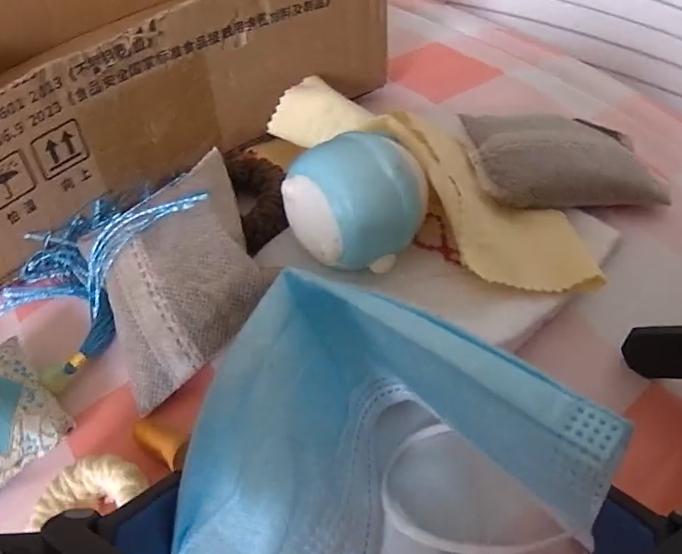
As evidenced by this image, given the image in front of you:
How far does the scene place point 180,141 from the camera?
224mm

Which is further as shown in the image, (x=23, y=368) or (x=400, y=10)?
(x=400, y=10)

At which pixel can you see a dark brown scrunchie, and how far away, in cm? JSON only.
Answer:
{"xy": [261, 202], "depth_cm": 20.8}

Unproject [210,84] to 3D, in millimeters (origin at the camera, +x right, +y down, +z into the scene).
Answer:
(-54, -79, 217)

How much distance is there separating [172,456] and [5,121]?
0.13 m

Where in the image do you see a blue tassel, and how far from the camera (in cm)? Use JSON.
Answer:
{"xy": [91, 262], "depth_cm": 18.8}

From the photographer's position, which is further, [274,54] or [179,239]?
[274,54]

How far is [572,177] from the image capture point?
206mm

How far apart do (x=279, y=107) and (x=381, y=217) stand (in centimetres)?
9.1

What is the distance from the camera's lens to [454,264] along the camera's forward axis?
186 mm

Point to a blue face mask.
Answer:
(385,428)

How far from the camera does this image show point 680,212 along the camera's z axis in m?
0.21

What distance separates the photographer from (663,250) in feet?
0.65

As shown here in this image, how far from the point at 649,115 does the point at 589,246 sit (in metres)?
0.14

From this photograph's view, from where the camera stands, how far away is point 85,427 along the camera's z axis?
161 millimetres

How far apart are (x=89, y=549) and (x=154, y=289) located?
105 millimetres

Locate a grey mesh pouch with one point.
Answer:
[182, 292]

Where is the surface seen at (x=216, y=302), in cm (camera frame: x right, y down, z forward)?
(-3.8, 0.7, 16.8)

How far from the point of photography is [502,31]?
1.135 ft

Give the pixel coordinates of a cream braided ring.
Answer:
(91, 488)

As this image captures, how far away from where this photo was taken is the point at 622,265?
0.638 ft

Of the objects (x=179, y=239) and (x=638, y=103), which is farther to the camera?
(x=638, y=103)
